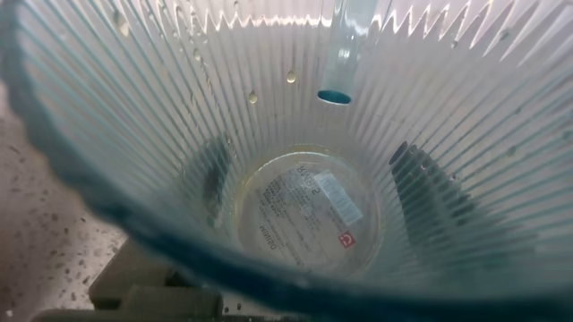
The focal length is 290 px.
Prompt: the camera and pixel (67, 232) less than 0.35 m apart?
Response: yes

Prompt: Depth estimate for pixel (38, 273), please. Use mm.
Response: I'd estimate 136 mm.

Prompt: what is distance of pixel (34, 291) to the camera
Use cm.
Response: 13.3 cm, roughly.

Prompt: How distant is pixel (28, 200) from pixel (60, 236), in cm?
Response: Just about 3.0 cm.

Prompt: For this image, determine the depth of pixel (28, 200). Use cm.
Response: Somewhere near 15.3 cm.

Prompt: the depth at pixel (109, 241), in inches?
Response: Depth: 5.7 in.

